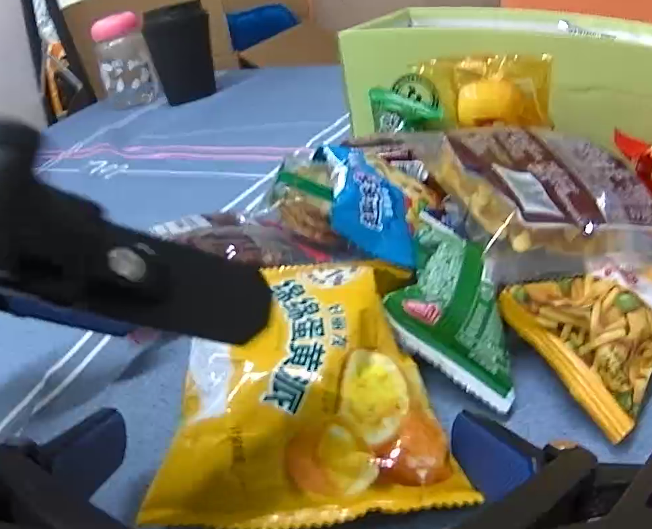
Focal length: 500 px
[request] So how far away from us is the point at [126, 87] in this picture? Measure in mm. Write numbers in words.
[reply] Six hundred nine millimetres.
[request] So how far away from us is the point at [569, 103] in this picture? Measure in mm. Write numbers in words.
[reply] Two hundred eighty-three millimetres.
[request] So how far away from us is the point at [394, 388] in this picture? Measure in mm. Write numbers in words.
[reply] One hundred thirty-three millimetres.
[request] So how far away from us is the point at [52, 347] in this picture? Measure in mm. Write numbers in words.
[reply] Two hundred sixteen millimetres.
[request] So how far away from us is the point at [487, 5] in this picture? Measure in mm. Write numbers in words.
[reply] Eight hundred nineteen millimetres.
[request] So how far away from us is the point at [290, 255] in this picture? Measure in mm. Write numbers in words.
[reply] Two hundred twenty-three millimetres.
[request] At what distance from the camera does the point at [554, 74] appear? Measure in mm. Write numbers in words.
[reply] Two hundred seventy-eight millimetres.
